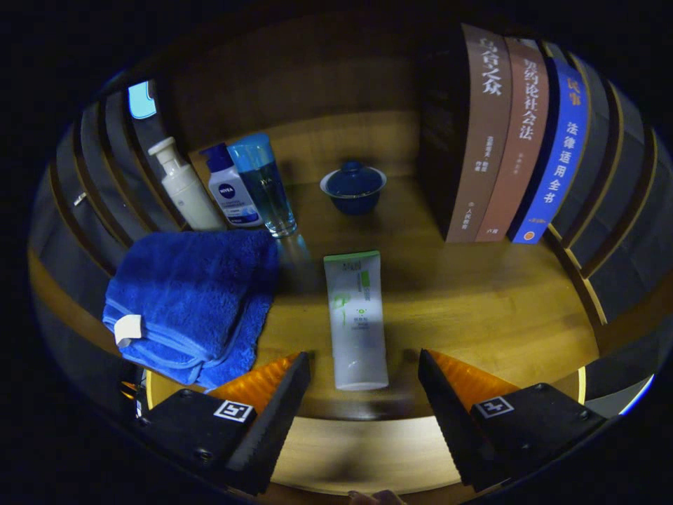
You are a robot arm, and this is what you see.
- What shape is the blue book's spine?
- Tall, narrow rectangle
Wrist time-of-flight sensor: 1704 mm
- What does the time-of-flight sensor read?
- 1704 mm
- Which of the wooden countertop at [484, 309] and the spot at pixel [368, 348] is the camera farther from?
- the wooden countertop at [484, 309]
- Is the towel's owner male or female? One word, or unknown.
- Unknown
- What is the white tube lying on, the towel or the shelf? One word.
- Shelf
